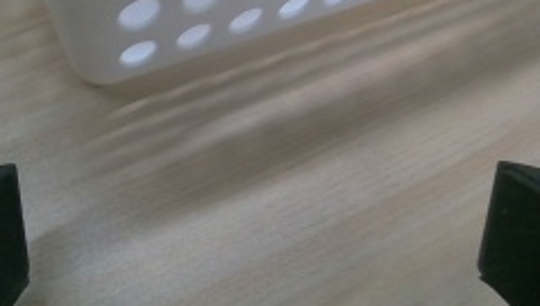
[request] Which object lies further away from the lens, pixel (432, 64) or pixel (125, 119)? Reply in plain English.
[reply] Of pixel (432, 64) and pixel (125, 119), the camera is farther from pixel (432, 64).
[request] From the camera, how far is pixel (341, 293)? A rough figure will do. Reply in plain English.
[reply] Pixel (341, 293) has a depth from the camera of 117 millimetres.
[request] I'd like the distance from the camera to pixel (80, 89). A rough figure will do. Reply in plain English.
[reply] The distance between the lens and pixel (80, 89) is 121 millimetres.
[request] depth from camera for pixel (427, 198)
A rough figure will do. Reply in plain English.
[reply] The distance between the camera and pixel (427, 198) comes out to 133 millimetres.
